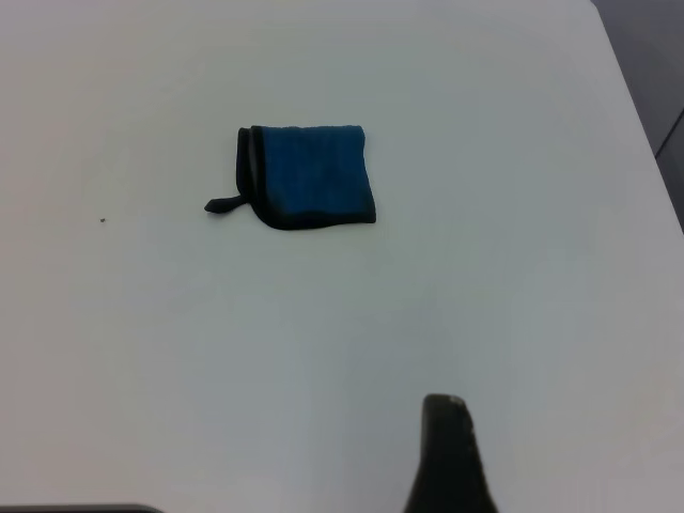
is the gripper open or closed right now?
it looks open, with the dark parts at the bottom edge spread well apart.
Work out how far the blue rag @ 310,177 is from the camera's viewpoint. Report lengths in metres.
Roughly 0.584 m from the viewpoint.
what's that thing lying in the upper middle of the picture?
it looks like a folded blue cloth with dark edging and a little loop.
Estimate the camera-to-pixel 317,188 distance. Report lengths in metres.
Maybe 0.579 m.
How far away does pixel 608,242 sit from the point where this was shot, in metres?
It's 0.572 m away.
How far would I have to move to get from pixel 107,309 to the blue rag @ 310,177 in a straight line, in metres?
It comes to 0.205 m.
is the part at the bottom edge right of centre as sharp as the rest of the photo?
no, that dark part up close looks a bit blurry.
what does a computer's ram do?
it temporarily holds the data and programs the computer is using so they can be reached quickly.
